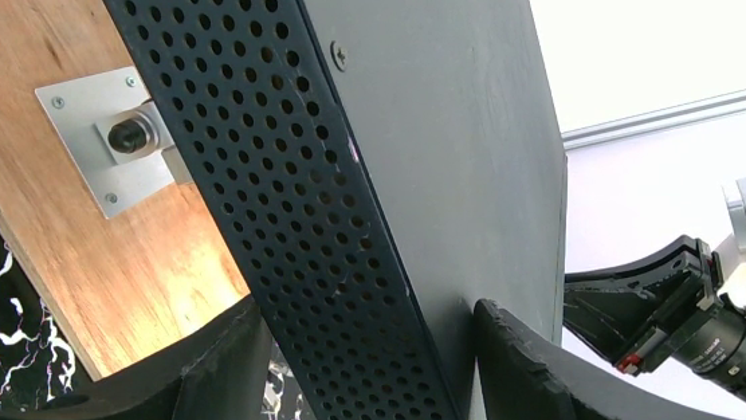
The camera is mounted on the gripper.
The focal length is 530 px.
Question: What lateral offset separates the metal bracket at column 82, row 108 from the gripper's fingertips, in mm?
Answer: Approximately 223 mm left.

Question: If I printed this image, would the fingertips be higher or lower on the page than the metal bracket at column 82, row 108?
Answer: The fingertips are lower in the image.

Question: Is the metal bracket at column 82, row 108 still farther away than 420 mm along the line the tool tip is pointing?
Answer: no

